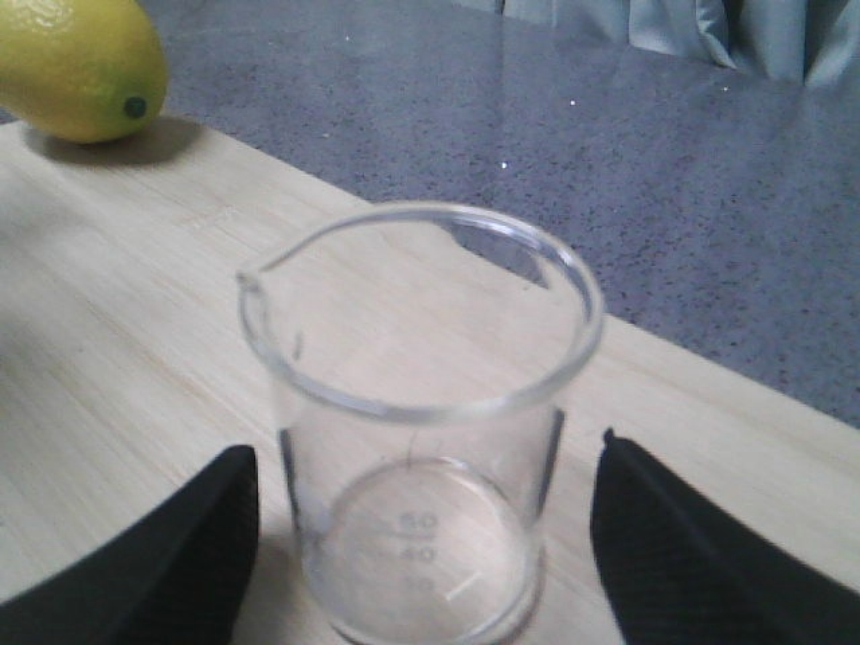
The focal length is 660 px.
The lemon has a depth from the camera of 23.2 centimetres.
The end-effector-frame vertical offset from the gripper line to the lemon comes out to 7.0 centimetres up.
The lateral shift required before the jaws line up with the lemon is 12.2 centimetres left.
